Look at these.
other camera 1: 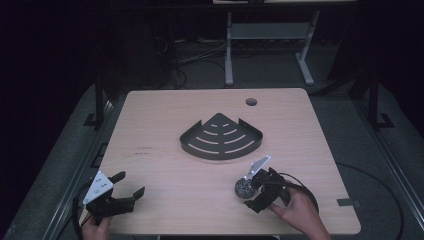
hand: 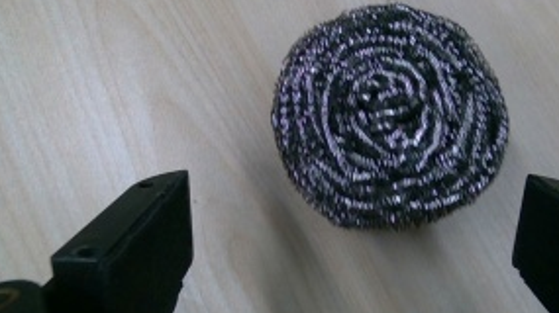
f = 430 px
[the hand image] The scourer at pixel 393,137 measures five centimetres across.
